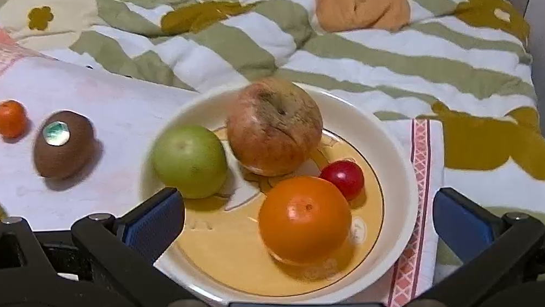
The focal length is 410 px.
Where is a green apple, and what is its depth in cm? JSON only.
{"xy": [189, 160], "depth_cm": 26.2}
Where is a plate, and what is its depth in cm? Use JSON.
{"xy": [386, 209], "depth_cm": 28.8}
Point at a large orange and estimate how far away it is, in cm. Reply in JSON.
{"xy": [304, 219], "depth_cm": 23.3}
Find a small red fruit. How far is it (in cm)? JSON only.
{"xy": [343, 173], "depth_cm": 28.8}
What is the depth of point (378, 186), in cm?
30.5
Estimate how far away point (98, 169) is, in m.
0.30
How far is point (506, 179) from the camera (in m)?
0.44
